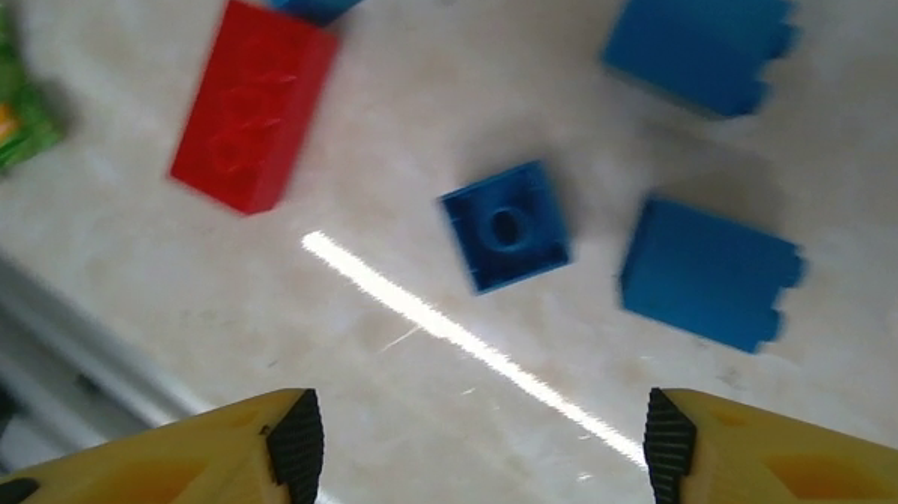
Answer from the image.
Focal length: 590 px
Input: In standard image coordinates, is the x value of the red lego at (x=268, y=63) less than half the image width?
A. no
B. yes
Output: B
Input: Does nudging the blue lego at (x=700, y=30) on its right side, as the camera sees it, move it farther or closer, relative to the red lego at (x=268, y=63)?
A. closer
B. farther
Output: A
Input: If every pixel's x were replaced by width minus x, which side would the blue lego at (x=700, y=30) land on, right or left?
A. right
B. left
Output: B
